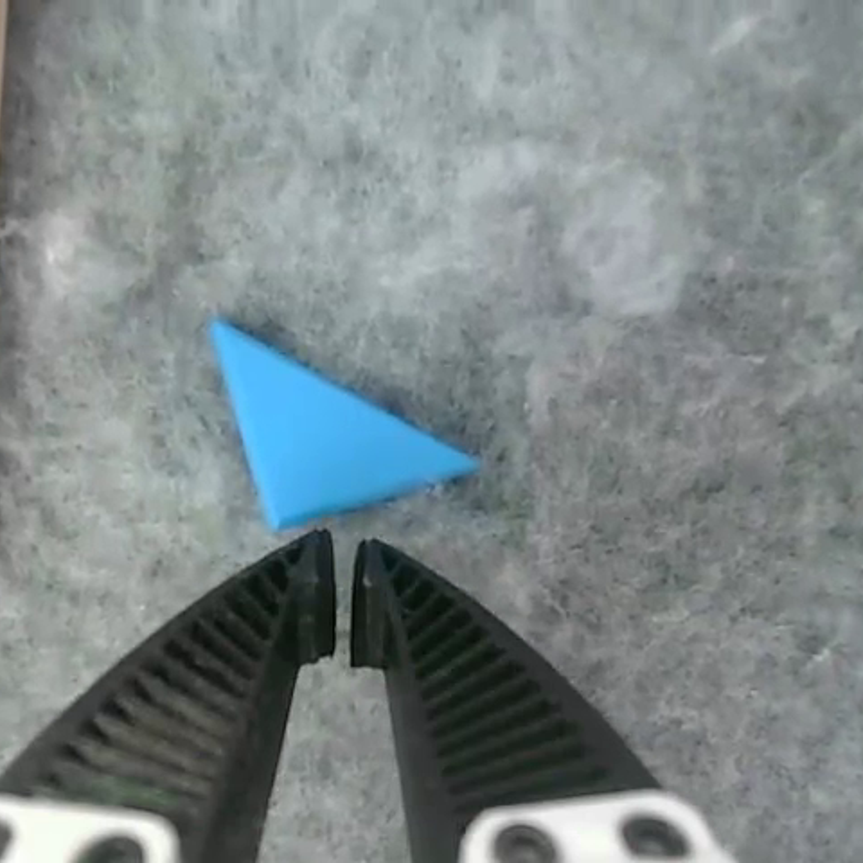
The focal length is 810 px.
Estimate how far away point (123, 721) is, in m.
0.088
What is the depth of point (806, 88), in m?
0.131
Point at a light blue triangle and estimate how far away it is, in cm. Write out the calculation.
Pixel: (317, 441)
Endpoints: (270, 527), (347, 389)
Size in the image = √((347 - 270)² + (527 - 389)²) = 158 px
Real size ≈ 2.4 cm
Distance = focal length × real size / size in the image = 810 × 2.4 / 158 = 12.3 cm
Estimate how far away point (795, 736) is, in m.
0.143
